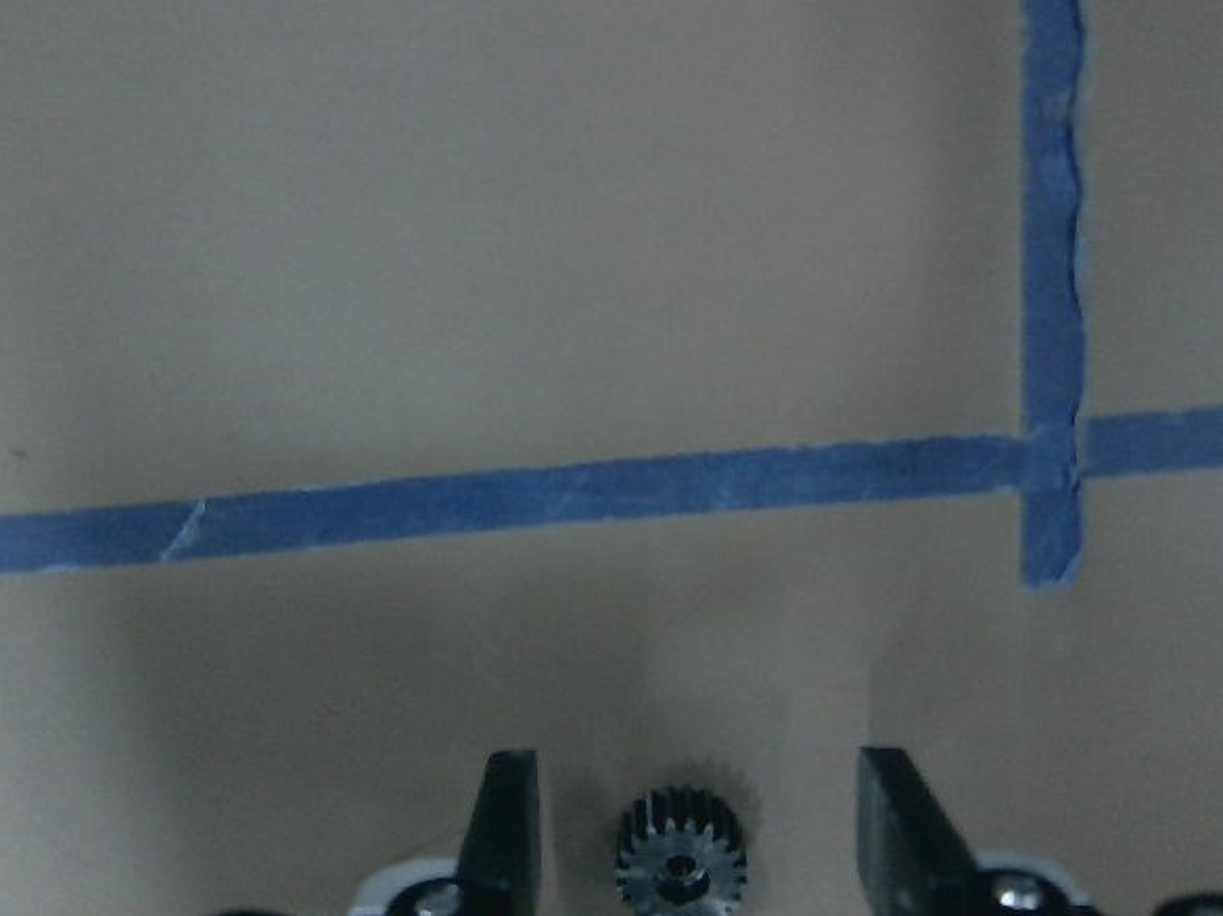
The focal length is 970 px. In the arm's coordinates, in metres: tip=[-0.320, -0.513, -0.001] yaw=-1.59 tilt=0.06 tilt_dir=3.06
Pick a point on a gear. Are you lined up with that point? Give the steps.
Gear: at (682, 860)
Going straight down, the gripper lands at: (693, 785)
Gap right in the image: about -0.002 m
Gap up in the image: about -0.013 m
Image right, in the arm's axes = (cos(yaw), sin(yaw)) = (cos(-1.59), sin(-1.59)) = (-0.019, -1.000)
Image up, in the arm's axes = (-sin(yaw), cos(yaw)) = (1.000, -0.019)
Move = gap right * image right + gap up * image up = -0.002 * (-0.019, -1.000) + (-0.013) * (1.000, -0.019) = (-0.013, 0.002) m
Goal = tip + move = (-0.320, -0.513) + (-0.013, 0.002) = (-0.333, -0.511) m
Length of the move = sqrt((-0.013)^2 + 0.002^2) = 0.013 m
Lined up (within 0.02 m)? 0.013 < 0.02, so yes
